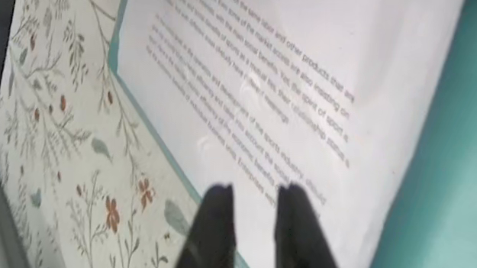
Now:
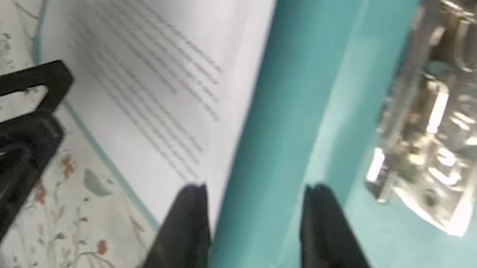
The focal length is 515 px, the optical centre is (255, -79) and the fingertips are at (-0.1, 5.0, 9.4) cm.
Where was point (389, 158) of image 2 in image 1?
out of view
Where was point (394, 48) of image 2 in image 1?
out of view
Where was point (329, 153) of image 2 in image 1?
out of view
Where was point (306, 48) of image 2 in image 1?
out of view
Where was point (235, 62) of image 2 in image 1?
[379, 90]
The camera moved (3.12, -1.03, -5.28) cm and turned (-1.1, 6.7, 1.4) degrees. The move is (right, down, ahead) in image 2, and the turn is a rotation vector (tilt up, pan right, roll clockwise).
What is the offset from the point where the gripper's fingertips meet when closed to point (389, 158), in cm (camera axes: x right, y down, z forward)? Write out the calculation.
Same point in image 1: out of view, so can't triangulate
Depth by eye ≈ 17.8 cm
Right of the camera ≈ 4.6 cm
Down from the camera ≈ 7.7 cm
Offset = (right, down, depth) - fingertips = (4.6, 7.7, 17.8) - (-0.1, 5.0, 9.4) = (4.7, 2.7, 8.4) cm
Between the fingers? no
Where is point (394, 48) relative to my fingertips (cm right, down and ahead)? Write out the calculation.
Same point in image 1: out of view, so can't triangulate
Depth by eye ≈ 18.0 cm
Right of the camera ≈ 4.9 cm
Down from the camera ≈ 4.2 cm
Offset = (right, down, depth) - fingertips = (4.9, 4.2, 18.0) - (-0.1, 5.0, 9.4) = (5.0, -0.8, 8.6) cm
Between the fingers? no
